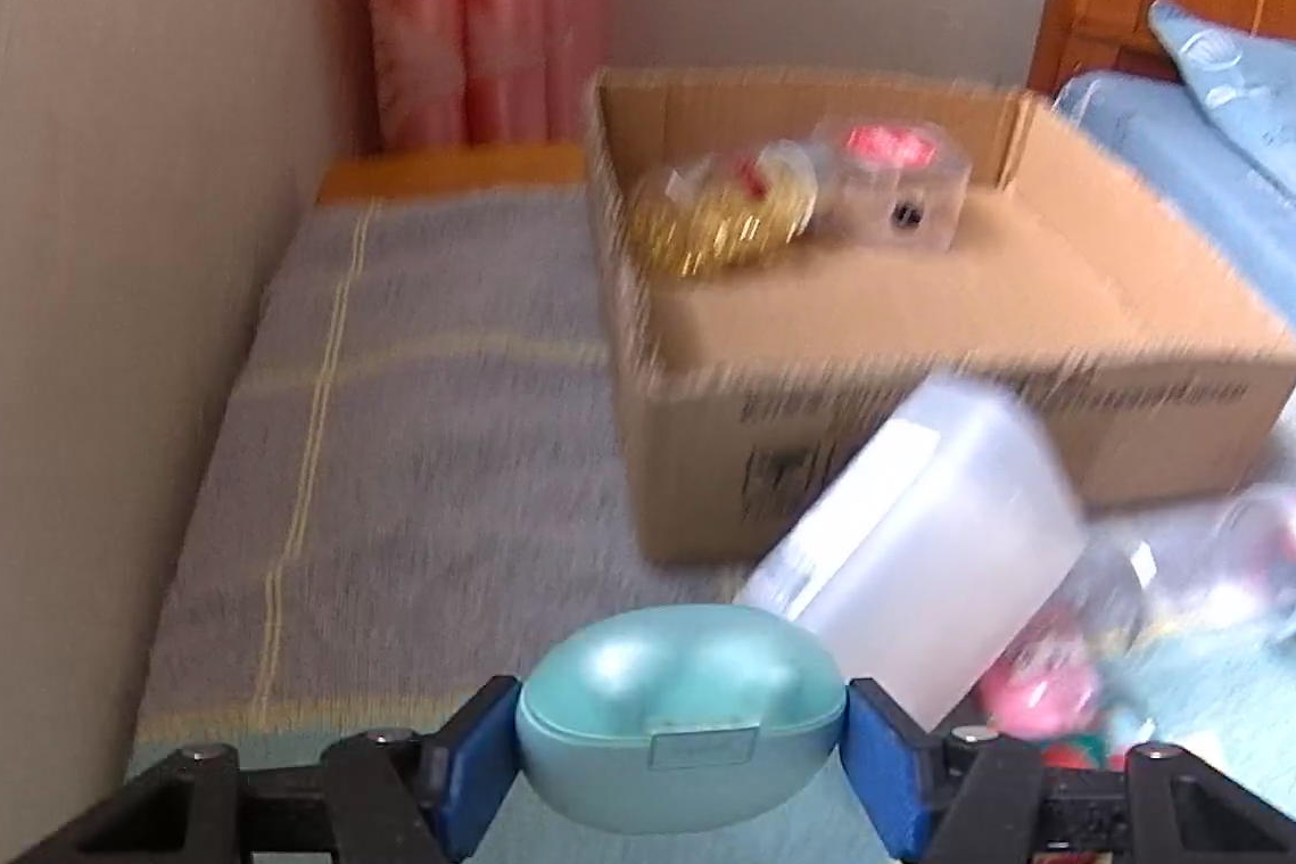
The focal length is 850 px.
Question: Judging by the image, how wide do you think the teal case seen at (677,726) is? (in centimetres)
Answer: 5

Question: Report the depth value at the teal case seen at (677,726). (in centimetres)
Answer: 12

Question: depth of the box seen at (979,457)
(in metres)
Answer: 0.19

